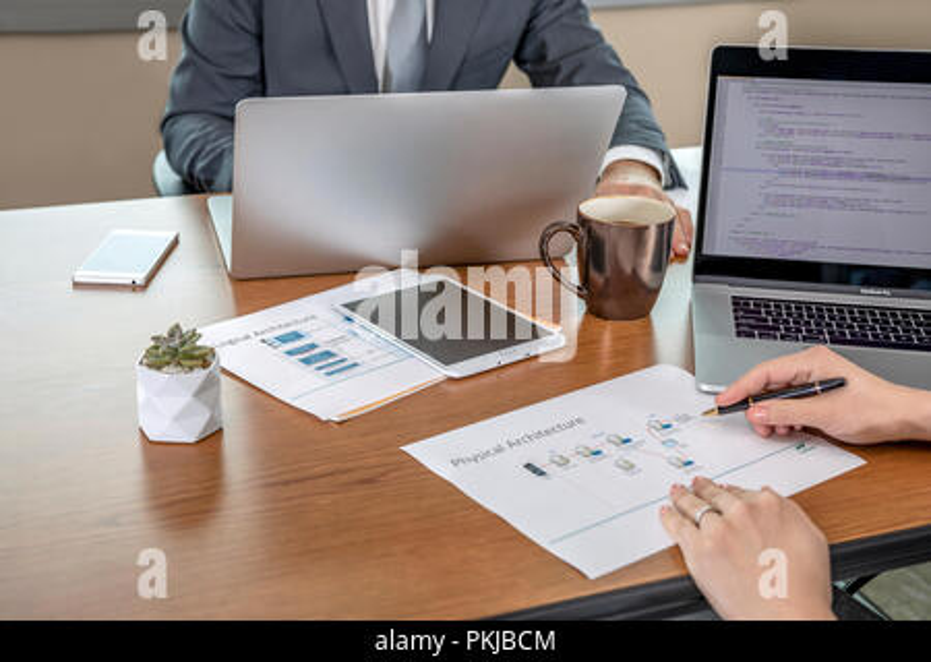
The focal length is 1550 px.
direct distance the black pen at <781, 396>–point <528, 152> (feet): 1.2
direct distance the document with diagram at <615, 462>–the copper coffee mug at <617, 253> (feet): 0.8
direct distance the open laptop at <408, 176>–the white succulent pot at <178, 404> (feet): 1.1
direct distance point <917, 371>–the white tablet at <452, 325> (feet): 1.3
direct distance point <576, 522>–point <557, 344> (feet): 0.9
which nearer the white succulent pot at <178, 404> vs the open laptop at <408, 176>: white succulent pot
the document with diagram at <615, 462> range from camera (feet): 3.7
